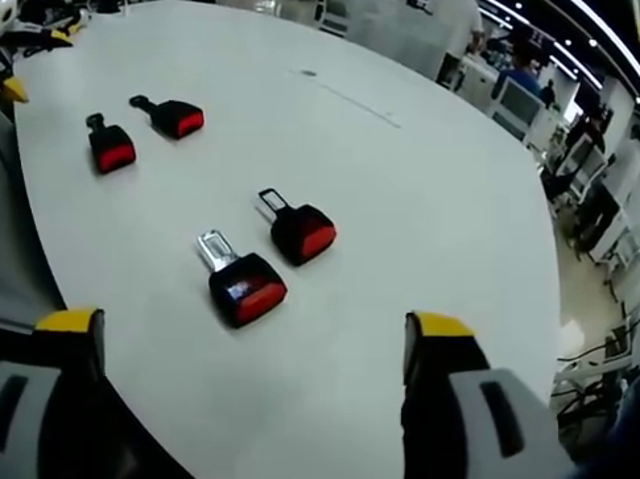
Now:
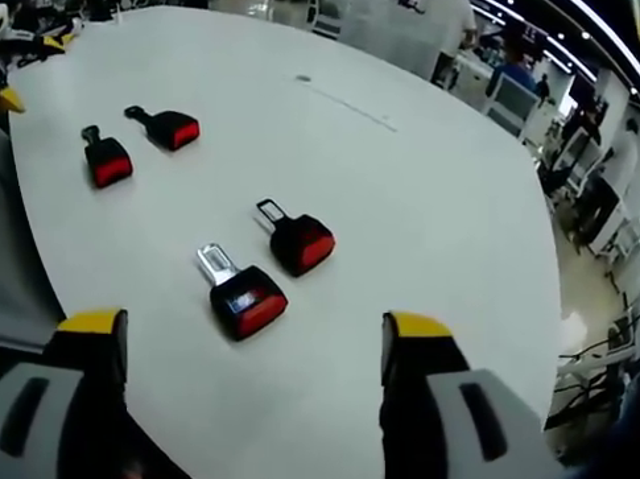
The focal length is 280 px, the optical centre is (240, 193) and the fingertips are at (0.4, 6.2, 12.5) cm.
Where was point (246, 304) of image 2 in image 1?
[245, 291]
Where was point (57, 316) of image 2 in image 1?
[55, 301]
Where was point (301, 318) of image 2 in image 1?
[301, 308]
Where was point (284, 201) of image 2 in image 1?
[286, 190]
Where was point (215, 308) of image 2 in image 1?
[214, 295]
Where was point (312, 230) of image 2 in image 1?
[313, 219]
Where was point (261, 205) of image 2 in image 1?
[263, 194]
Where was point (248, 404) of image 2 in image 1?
[246, 395]
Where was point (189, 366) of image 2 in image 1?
[186, 353]
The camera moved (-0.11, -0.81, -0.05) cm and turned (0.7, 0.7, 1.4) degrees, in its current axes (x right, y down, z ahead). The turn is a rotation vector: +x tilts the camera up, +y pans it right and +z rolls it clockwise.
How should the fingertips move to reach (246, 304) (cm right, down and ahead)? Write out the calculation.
Same point in image 1: (245, 291)
Lens distortion: small
Corrected for the turn = (245, 291) rotated by (-0.7, -0.7, -1.4) degrees = (244, 295)
Parallax in y = 295 - 304 = -9 px, too small to triangulate
Depth by eye ≈ 19.6 cm
Right of the camera ≈ 0.4 cm
Down from the camera ≈ 8.2 cm
From the fingertips = (right, down, depth) - fingertips = (0.4, 8.2, 19.6) - (0.4, 6.2, 12.5) = (0.0, 2.0, 7.1) cm
Would closing now pinch that exact spot? no
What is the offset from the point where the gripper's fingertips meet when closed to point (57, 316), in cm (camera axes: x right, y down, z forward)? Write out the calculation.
Same point in image 1: (55, 301)
Lens distortion: too large to triangulate
Depth by eye ≈ 20.0 cm
Right of the camera ≈ -17.0 cm
Down from the camera ≈ 11.4 cm
From the fingertips = (right, down, depth) - fingertips = (-17.0, 11.4, 20.0) - (0.4, 6.2, 12.5) = (-17.4, 5.2, 7.5) cm
Would closing now pinch that exact spot? no
